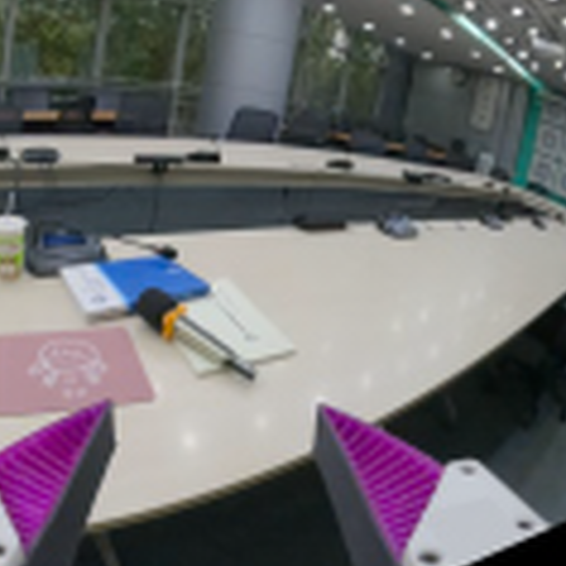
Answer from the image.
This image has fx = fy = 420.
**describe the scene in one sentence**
A gripper with purple ridged fingers faces a long curved pale table in a meeting room, with a microphone, papers, a pink sheet and desk devices on it.

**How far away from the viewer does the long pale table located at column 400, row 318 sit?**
1.07 meters

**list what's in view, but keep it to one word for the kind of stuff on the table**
Conference equipment

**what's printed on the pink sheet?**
a white line drawing

